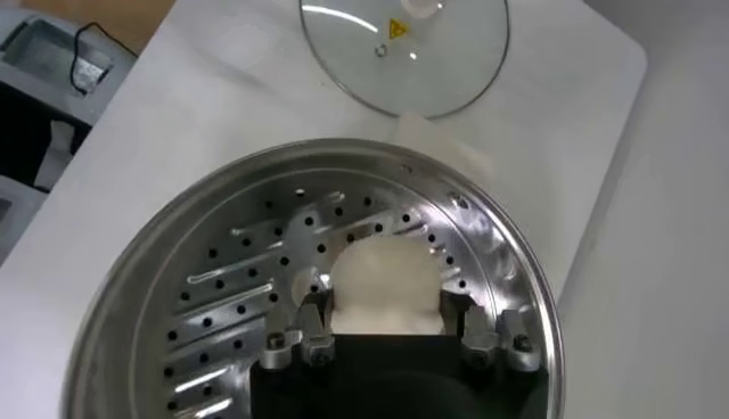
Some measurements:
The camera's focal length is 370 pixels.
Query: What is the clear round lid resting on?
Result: The white table
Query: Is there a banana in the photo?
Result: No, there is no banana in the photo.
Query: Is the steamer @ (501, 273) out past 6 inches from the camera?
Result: Yes
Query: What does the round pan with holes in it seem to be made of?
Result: It seems to be made of shiny metal, probably stainless steel.
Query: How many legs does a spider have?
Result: A spider has eight legs.
